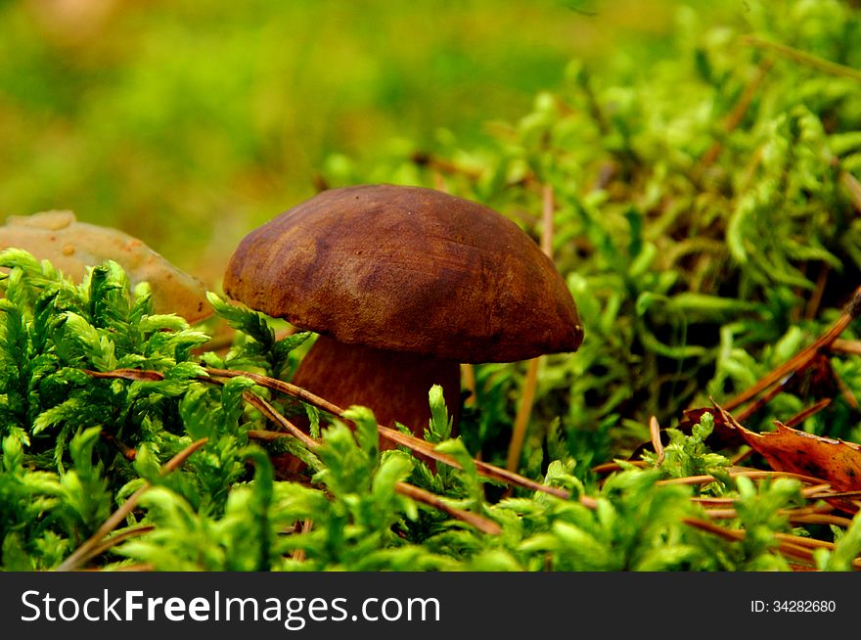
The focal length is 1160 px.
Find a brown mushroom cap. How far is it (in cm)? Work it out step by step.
Pixel: (406, 276)
Opposite edges: (239, 247), (576, 308)
Size in pixels = √((576 - 239)² + (308 - 247)²) = 342 px
Real size ≈ 5.3 cm
Depth = focal length · real size / size in pixels = 1160 · 5.3 / 342 = 18.0 cm
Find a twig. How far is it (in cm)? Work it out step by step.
Pixel: (391, 432)
Opposite edges: (206, 370), (567, 496)
Size in pixels = √((567 - 206)² + (496 - 370)²) = 382 px
Real size ≈ 6.0 cm
Depth = focal length · real size / size in pixels = 1160 · 6.0 / 382 = 18.2 cm
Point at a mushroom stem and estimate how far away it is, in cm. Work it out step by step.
Pixel: (380, 381)
Opposite edges: (299, 365), (458, 398)
Size in pixels = √((458 - 299)² + (398 - 365)²) = 162 px
Real size ≈ 2.8 cm
Depth = focal length · real size / size in pixels = 1160 · 2.8 / 162 = 20.0 cm
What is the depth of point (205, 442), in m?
0.171
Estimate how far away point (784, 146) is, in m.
0.251
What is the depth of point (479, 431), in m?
0.225
